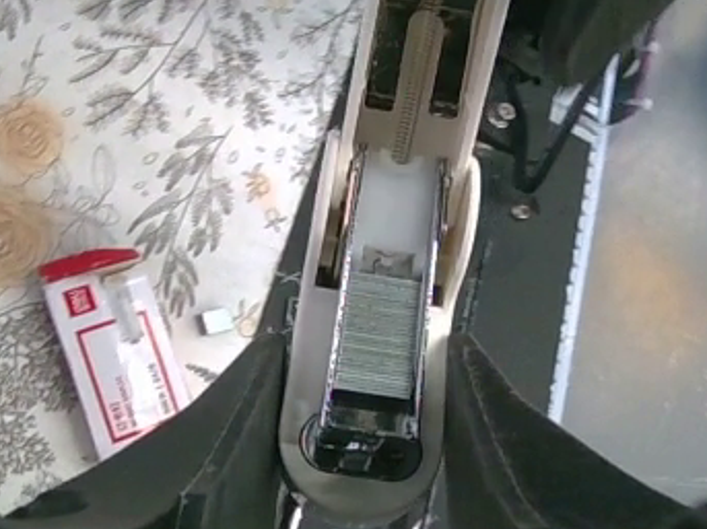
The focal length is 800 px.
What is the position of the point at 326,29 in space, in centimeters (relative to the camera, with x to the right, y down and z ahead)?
(-1.3, -11.7, 39.6)

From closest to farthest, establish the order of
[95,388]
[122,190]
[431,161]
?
[431,161], [95,388], [122,190]

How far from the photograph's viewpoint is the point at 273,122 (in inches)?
14.52

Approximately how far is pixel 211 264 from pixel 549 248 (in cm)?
18.8

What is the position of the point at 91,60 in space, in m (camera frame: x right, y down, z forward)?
(-0.109, -0.085, 0.334)

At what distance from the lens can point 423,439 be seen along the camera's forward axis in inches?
4.89

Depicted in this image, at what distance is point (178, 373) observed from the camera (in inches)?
12.06

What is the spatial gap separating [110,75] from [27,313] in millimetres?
106

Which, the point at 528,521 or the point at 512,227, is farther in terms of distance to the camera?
the point at 512,227

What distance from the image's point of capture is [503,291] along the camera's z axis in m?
0.408

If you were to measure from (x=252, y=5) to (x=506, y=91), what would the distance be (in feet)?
0.471

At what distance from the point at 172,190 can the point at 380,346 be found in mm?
230

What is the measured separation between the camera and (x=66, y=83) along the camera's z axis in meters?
0.326

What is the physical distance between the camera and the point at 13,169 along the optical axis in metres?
0.309

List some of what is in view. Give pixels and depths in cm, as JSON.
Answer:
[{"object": "red box", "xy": [116, 357], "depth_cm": 29.5}, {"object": "stapler", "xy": [425, 7], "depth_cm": 12.4}]

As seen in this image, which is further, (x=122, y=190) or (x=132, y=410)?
(x=122, y=190)

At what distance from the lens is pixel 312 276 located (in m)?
0.135

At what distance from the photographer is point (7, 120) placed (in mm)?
312
